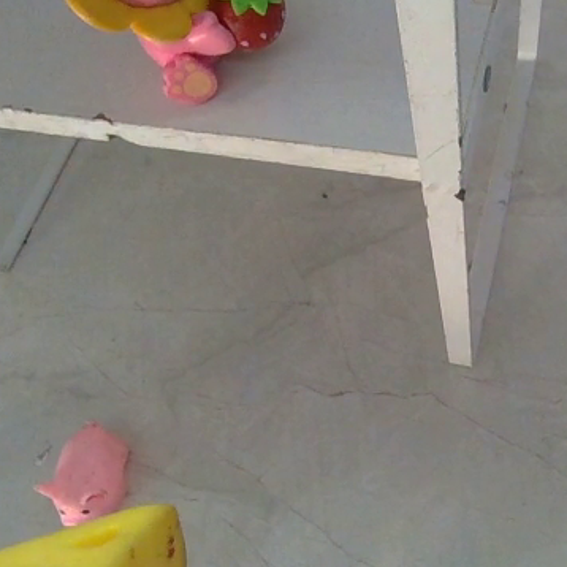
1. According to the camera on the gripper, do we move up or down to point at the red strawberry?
Up, toward the red strawberry.
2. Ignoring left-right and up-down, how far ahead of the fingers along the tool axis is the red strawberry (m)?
0.117 meters or so.
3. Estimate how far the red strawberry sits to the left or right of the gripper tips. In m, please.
0.035 meters to the left to line up with the red strawberry.
